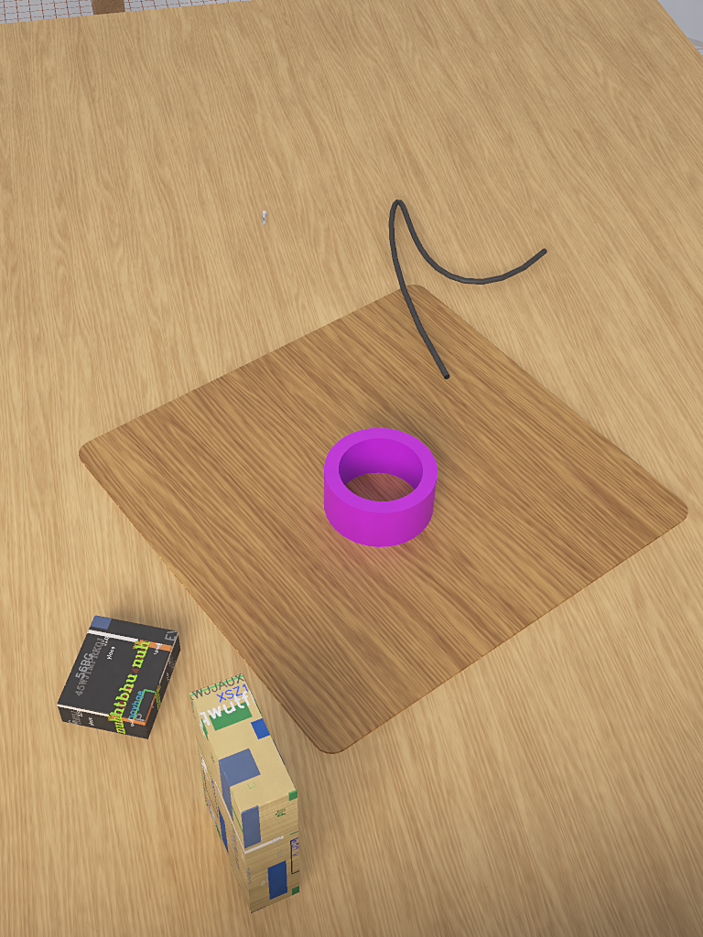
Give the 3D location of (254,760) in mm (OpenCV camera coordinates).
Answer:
(-62, 187, 782)

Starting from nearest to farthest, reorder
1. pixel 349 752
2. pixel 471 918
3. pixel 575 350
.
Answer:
pixel 471 918, pixel 349 752, pixel 575 350

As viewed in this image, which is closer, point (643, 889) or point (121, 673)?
point (643, 889)

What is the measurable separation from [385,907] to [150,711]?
23.5 centimetres

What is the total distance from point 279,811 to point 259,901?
128mm

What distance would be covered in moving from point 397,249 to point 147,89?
45.3cm

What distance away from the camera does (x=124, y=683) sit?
968 millimetres

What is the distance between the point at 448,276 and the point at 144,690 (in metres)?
0.606

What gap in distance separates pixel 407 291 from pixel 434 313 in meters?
0.041

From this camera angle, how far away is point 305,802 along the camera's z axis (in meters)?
0.935

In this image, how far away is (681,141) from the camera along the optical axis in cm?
154.2

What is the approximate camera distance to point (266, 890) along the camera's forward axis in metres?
0.860

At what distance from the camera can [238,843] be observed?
818 mm

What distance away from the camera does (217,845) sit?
0.911m

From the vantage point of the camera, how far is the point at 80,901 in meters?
0.880

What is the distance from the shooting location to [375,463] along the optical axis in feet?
3.761

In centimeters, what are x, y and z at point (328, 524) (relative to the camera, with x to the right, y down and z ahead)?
(-2.1, 5.1, 111.3)

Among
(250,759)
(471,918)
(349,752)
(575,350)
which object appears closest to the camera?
(250,759)

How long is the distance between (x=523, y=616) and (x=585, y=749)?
0.431 ft

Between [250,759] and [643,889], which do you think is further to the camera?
[643,889]

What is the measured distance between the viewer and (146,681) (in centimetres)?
97.0

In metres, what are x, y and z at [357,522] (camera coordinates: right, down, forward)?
(0.005, 0.047, 1.078)

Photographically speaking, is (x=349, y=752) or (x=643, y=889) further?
(x=349, y=752)
